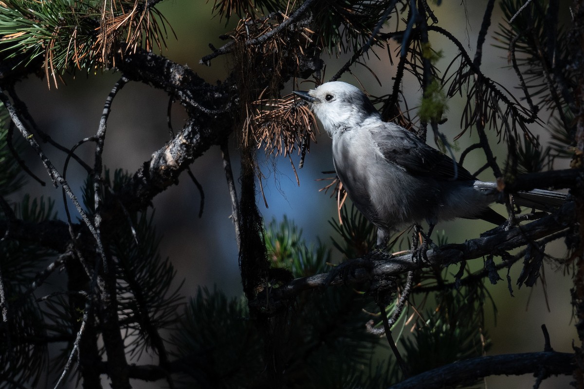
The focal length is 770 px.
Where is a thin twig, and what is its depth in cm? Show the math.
Pixel: (99, 160)
Endpoints: (104, 270), (123, 76)
Size in pixels = √((123 − 104)² + (270 − 76)²) = 195 px
Physical size ≈ 17.6 cm
Distance = focal length × physical size ÷ size in pixels = 770 × 17.6 ÷ 195 = 69.5 cm
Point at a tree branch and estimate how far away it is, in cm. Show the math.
Pixel: (434, 257)
Endpoints: (249, 302), (574, 220)
Size in pixels = √((574 − 249)² + (302 − 220)²) = 335 px
Physical size ≈ 27.1 cm
Distance = focal length × physical size ÷ size in pixels = 770 × 27.1 ÷ 335 = 62.3 cm
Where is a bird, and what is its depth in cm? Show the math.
Pixel: (398, 167)
Endpoints: (295, 93), (501, 223)
Size in pixels = √((501 − 295)² + (223 − 93)²) = 244 px
Physical size ≈ 24.4 cm
Distance = focal length × physical size ÷ size in pixels = 770 × 24.4 ÷ 244 = 77.0 cm
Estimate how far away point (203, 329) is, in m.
0.843
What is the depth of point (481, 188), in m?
0.758
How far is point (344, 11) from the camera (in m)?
0.663
